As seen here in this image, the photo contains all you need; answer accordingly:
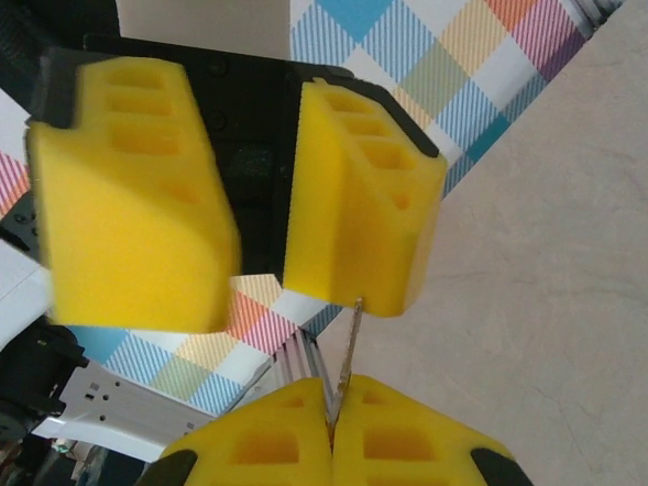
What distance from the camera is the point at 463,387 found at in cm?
47.5

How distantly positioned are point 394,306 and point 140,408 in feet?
1.411

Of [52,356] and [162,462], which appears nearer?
[162,462]

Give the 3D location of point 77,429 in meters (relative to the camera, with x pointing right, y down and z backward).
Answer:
(-0.220, 0.166, -0.383)

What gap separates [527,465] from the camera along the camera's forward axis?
14.99 inches

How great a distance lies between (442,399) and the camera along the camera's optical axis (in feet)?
1.598

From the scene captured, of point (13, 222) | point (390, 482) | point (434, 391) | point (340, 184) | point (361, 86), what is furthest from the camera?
point (434, 391)

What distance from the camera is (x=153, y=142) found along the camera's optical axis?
0.237 feet

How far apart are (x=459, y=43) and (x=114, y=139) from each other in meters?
0.707

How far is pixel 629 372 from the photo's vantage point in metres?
0.360

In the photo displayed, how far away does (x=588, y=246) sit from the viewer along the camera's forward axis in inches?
17.77

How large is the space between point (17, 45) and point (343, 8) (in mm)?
536

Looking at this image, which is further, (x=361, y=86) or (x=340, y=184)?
(x=361, y=86)

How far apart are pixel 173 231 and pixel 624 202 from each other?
0.514 meters

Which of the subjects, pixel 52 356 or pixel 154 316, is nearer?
pixel 154 316

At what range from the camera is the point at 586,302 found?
42.0 centimetres

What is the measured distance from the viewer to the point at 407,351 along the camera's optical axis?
571mm

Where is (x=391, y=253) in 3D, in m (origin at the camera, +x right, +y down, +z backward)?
(0.011, 0.002, -0.071)

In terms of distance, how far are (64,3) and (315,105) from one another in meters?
0.121

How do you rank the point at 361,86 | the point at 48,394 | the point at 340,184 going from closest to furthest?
the point at 340,184, the point at 361,86, the point at 48,394

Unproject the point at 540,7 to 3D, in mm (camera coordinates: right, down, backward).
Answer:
(340, -370, -667)

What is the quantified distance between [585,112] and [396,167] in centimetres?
59.0

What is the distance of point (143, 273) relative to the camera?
0.061m
